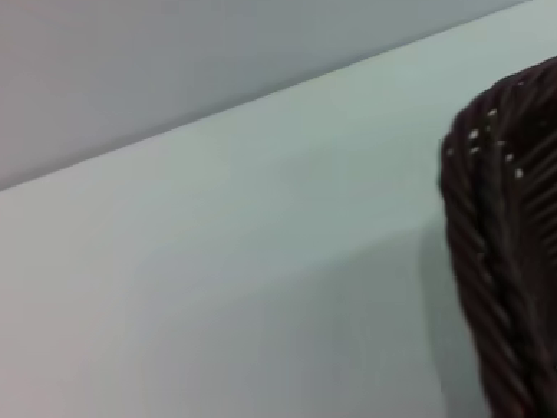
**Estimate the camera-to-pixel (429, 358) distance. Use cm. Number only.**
37.8

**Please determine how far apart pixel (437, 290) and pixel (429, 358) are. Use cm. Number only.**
3.5

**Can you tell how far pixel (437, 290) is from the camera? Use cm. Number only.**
39.9

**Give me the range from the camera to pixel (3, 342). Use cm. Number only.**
43.8

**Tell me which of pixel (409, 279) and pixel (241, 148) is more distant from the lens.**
pixel (241, 148)

